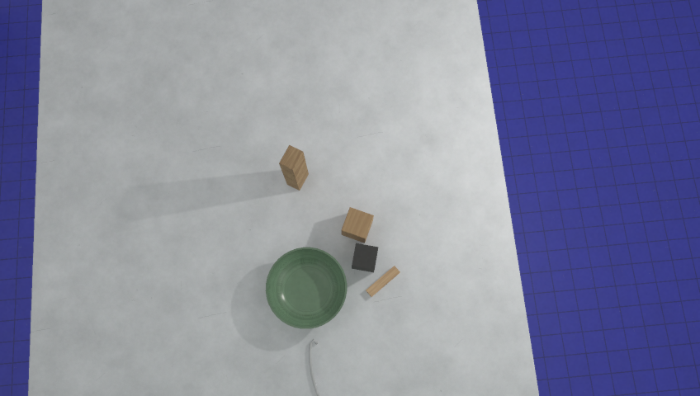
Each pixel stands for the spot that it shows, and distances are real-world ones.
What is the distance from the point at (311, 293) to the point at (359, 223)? 137 millimeters
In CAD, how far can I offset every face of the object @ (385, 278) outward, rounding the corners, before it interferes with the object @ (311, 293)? 38 millimeters
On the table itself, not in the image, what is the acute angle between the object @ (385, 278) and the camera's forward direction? 51 degrees
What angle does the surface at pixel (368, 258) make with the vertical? 90 degrees
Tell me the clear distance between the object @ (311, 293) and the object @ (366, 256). 15 millimeters
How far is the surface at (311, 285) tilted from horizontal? 0 degrees
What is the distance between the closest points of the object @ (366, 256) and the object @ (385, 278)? 14 millimeters
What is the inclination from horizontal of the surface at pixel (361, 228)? 0 degrees
